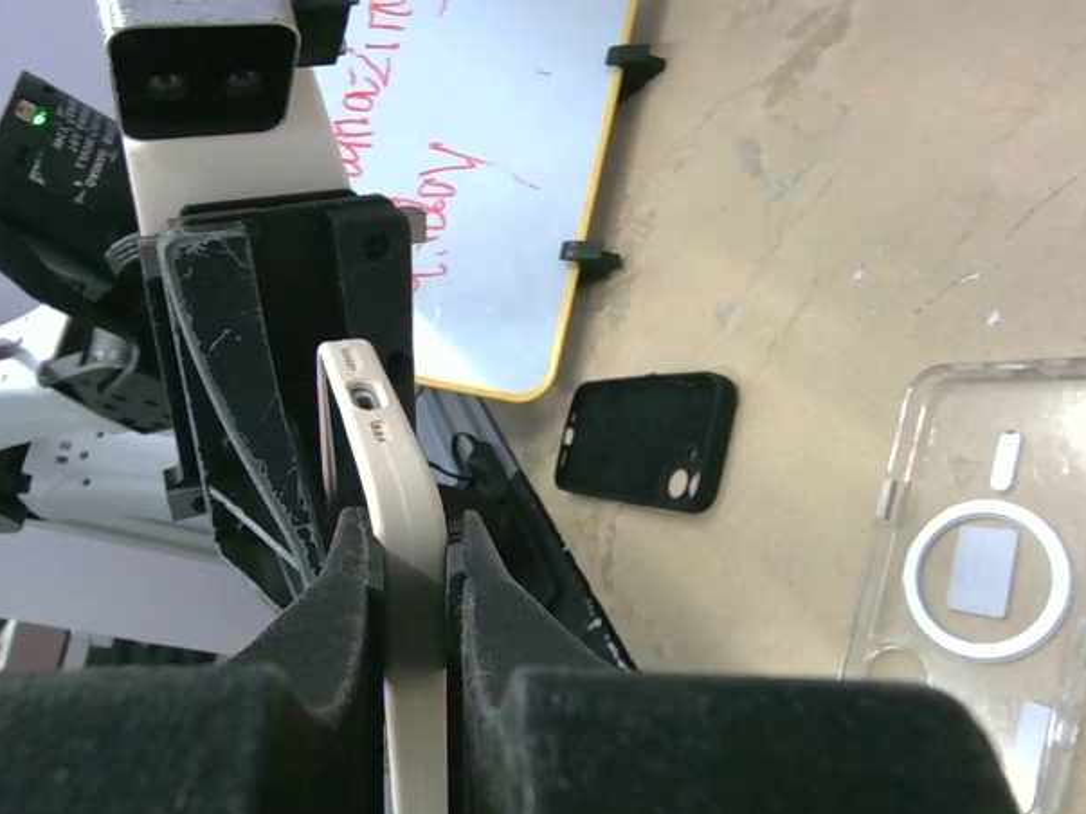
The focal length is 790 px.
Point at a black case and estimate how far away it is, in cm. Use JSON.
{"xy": [651, 424], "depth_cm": 45.4}
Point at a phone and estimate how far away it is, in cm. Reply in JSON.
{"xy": [384, 481], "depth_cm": 13.1}
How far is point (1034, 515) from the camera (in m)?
0.26
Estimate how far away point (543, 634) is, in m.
0.09
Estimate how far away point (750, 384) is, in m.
0.40
